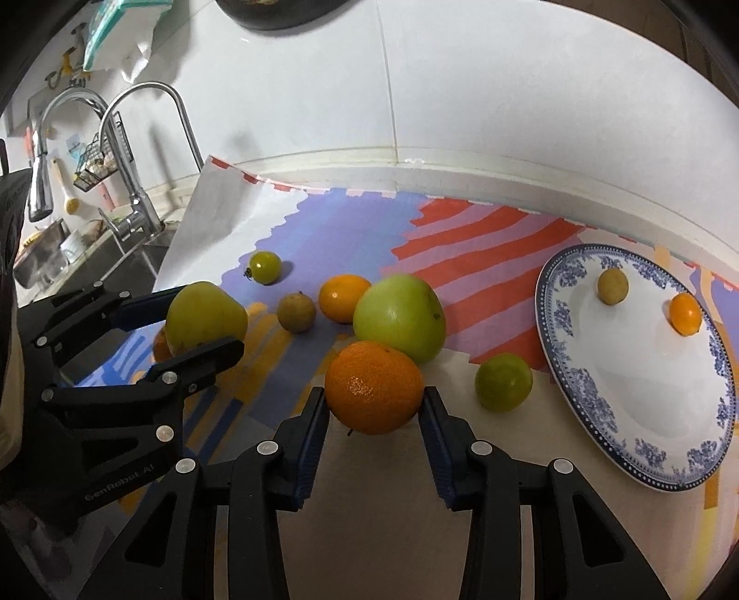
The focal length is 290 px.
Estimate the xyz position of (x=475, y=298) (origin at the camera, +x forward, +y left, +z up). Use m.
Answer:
(0.188, -0.070, 0.013)

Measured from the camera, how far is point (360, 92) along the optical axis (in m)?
0.23

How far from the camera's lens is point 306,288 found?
217mm

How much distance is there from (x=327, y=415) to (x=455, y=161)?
27.3cm

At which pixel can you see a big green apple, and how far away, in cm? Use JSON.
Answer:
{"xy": [400, 318], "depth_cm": 12.5}

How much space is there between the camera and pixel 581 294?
170 mm

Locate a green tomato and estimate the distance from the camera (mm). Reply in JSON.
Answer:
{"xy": [264, 267], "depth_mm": 214}

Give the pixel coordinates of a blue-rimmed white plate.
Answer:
[647, 415]

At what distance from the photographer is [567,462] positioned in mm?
63

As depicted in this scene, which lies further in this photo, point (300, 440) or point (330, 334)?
point (330, 334)

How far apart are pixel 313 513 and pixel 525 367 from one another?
0.399 feet

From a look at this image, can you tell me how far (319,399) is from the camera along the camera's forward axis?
10.9cm

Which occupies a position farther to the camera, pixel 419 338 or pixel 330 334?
pixel 330 334

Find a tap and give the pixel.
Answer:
[128, 164]

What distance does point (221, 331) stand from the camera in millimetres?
134

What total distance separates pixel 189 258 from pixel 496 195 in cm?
35.9

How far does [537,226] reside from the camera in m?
0.23

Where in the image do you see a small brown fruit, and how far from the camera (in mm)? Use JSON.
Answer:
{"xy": [612, 286], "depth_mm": 155}

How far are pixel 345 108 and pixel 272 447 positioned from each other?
0.33 metres

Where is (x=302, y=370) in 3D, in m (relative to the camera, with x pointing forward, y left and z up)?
(0.165, 0.042, -0.031)

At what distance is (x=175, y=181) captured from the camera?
0.44 metres

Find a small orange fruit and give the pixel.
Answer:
(685, 314)

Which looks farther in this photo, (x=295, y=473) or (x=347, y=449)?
(x=347, y=449)
